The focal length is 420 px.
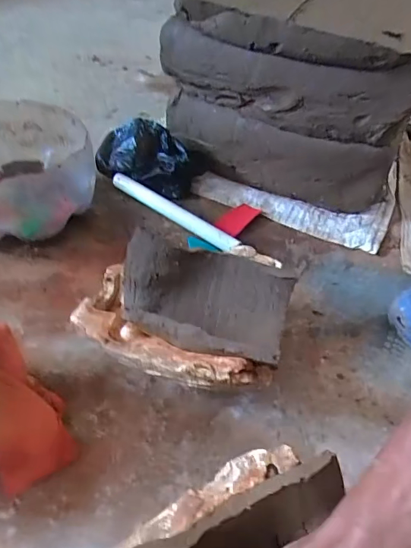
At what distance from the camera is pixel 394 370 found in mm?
524

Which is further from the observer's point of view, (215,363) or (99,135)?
(99,135)

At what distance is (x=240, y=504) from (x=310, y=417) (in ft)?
0.560

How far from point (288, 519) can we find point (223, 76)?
61.0cm

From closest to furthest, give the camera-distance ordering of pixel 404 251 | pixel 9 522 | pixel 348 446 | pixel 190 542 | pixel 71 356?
pixel 190 542, pixel 9 522, pixel 348 446, pixel 71 356, pixel 404 251

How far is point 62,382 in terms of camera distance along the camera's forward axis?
47.0 centimetres

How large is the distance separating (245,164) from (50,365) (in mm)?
475

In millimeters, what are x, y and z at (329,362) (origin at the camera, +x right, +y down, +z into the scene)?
(156, 111, 526)

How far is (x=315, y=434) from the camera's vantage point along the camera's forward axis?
1.496 feet

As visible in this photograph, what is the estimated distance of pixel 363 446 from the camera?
447 mm

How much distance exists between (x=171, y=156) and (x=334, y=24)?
0.511 meters

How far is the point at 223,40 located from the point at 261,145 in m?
0.170

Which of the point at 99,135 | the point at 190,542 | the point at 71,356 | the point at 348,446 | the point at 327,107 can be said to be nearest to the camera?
the point at 190,542

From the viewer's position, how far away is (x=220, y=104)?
70.7 cm

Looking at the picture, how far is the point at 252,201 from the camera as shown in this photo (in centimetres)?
73.8

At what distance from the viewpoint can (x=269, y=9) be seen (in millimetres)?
682

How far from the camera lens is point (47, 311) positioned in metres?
0.533

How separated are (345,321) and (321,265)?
11.3 centimetres

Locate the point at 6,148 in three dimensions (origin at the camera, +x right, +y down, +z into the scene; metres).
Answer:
(-0.337, -0.212, 0.707)

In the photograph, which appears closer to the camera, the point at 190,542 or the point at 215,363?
the point at 190,542

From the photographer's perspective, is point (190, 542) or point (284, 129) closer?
point (190, 542)

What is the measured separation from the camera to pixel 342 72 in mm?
579

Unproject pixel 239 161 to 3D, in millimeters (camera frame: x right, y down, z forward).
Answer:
(61, -203, 756)
